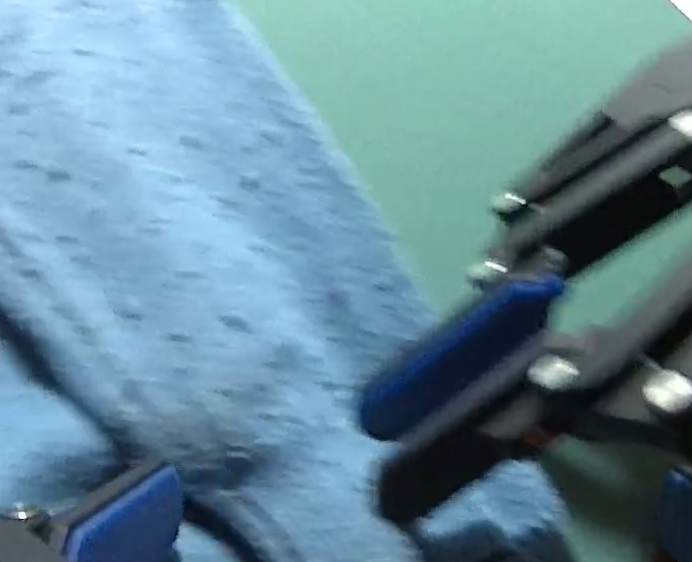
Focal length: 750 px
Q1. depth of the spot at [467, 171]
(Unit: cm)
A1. 26.0

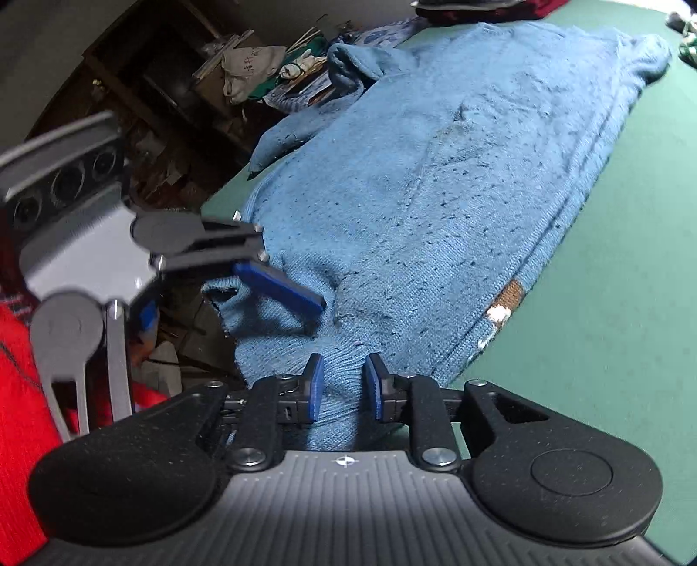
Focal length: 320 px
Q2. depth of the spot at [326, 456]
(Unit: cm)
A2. 5.7

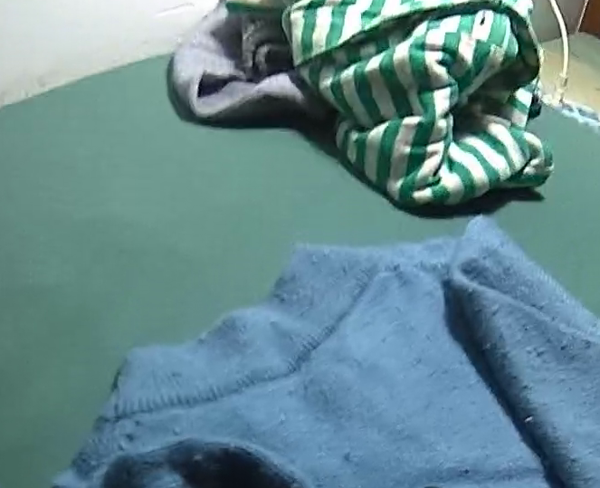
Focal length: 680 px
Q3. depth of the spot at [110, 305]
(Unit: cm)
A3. 29.6

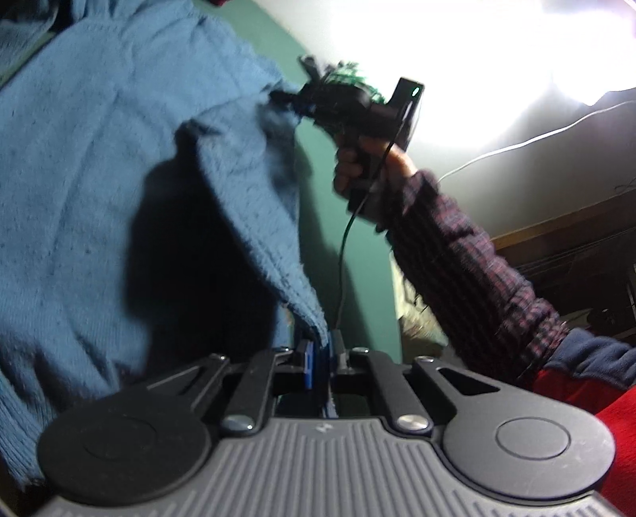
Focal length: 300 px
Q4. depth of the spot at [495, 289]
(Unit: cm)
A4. 29.4

